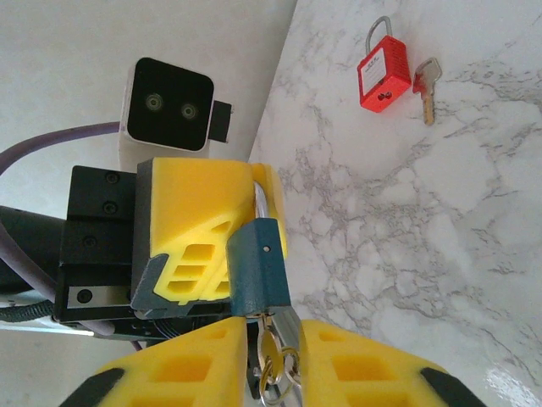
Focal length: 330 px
> How much deeper does the red padlock located at (383, 75) sit in the image than the spot at pixel (104, 197)? A rough figure will do. Answer in a sentence.
Relative to the camera, the red padlock located at (383, 75) is deeper than the spot at pixel (104, 197) by 11 cm.
> Which one is more distant from the lens: the silver key located at (426, 89) or the spot at pixel (185, 352)? Answer in a sentence.
Seen from the camera, of the silver key located at (426, 89) and the spot at pixel (185, 352) the further one is the silver key located at (426, 89).
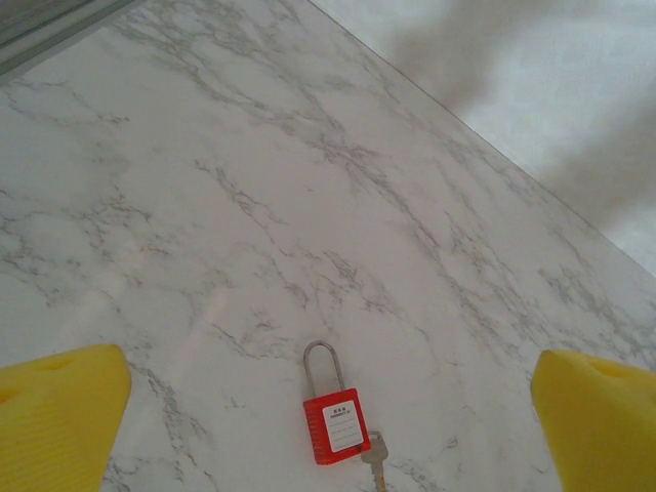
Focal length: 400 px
> How much deeper does the worktop located at (257, 154) sit in the image than the spot at pixel (139, 432)? A rough figure will do. Answer in a sentence.
Relative to the camera, the worktop located at (257, 154) is deeper than the spot at pixel (139, 432) by 14 cm.
> Which one is more distant from the lens: the spot at pixel (530, 62) or the spot at pixel (161, 189)? Answer in a sentence.
Seen from the camera, of the spot at pixel (530, 62) and the spot at pixel (161, 189) the further one is the spot at pixel (530, 62).
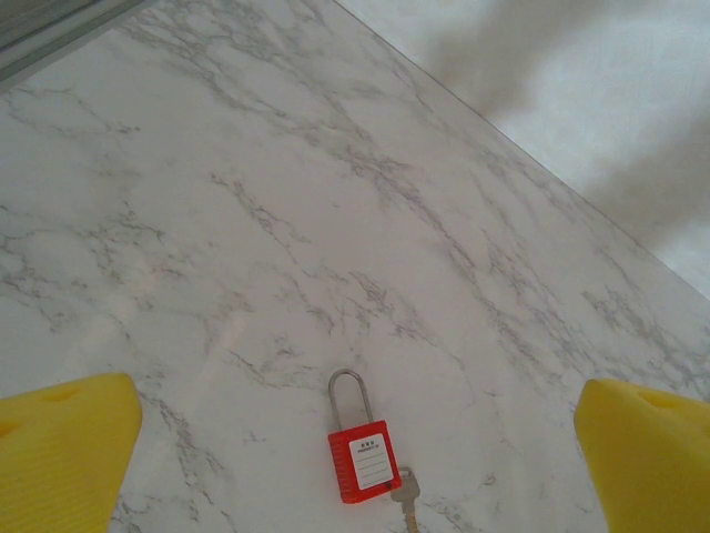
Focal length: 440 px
> How much deeper does the spot at pixel (578, 334) sit in the image than the spot at pixel (107, 160)? A rough figure will do. Answer in a sentence.
Relative to the camera, the spot at pixel (578, 334) is deeper than the spot at pixel (107, 160) by 17 cm.
> Which one is more distant from the lens: the spot at pixel (503, 516) or the red padlock located at (363, 460)? Answer in a sentence.
Seen from the camera, of the spot at pixel (503, 516) and the red padlock located at (363, 460) the further one is the spot at pixel (503, 516).
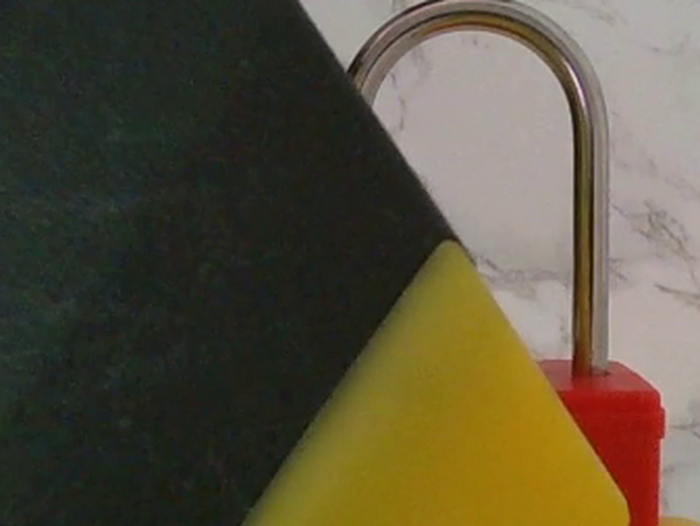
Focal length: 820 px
> Which one is more distant from the lens: the spot at pixel (532, 304) or the spot at pixel (372, 339)? Answer in a sentence.
Seen from the camera, of the spot at pixel (532, 304) and the spot at pixel (372, 339) the further one is the spot at pixel (532, 304).
